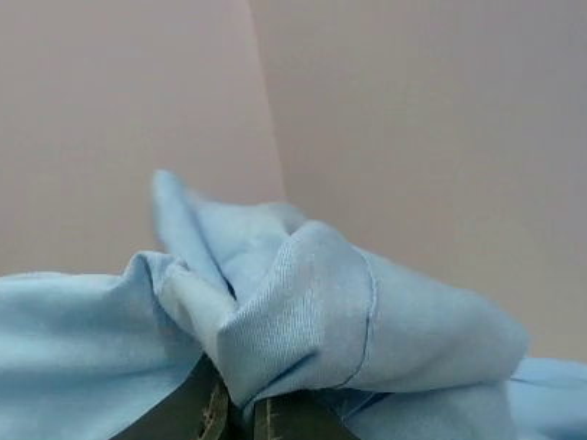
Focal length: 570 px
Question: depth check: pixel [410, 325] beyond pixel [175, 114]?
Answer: no

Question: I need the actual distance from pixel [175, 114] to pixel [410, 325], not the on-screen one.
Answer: The straight-line distance between pixel [175, 114] and pixel [410, 325] is 71.7 centimeters.

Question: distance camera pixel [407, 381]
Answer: The z-distance from the camera to pixel [407, 381] is 11.1 centimeters.

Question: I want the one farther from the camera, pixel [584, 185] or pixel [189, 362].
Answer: Comparing pixel [189, 362] and pixel [584, 185], the more distant object is pixel [584, 185].

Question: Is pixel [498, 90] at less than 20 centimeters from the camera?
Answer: no

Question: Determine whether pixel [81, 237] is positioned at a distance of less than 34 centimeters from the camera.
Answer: no

